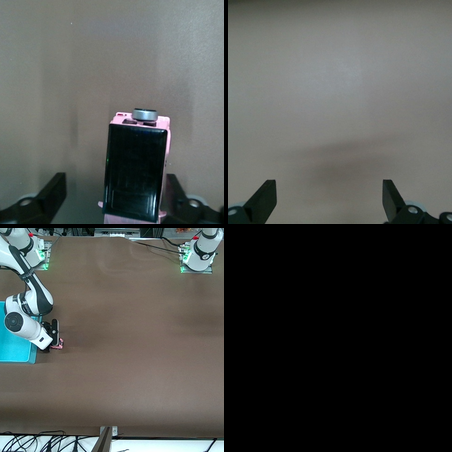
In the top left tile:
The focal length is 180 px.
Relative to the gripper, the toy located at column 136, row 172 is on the right.
